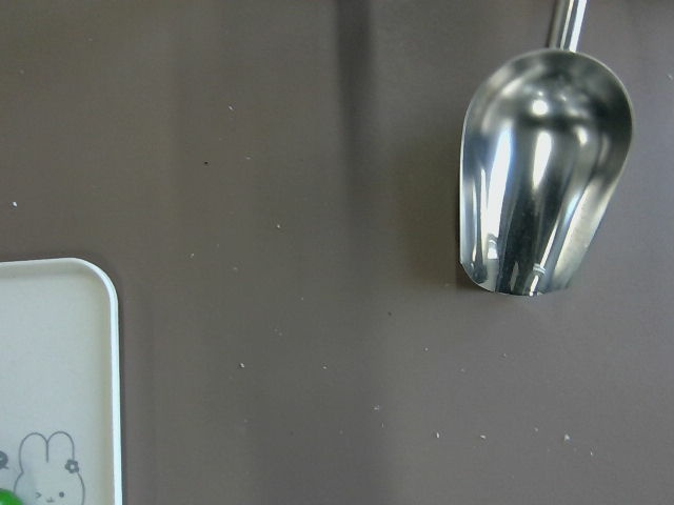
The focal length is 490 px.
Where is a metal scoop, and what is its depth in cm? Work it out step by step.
Pixel: (542, 201)
Opposite edges: (462, 139), (627, 154)
Size in pixels = √((627 - 462)² + (154 - 139)²) = 166 px
Physical size ≈ 9.8 cm
Distance from the camera = focal length · physical size / size in pixels = 490 · 9.8 / 166 = 28.9 cm
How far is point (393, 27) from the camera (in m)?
0.34
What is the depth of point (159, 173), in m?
0.35
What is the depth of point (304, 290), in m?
0.33
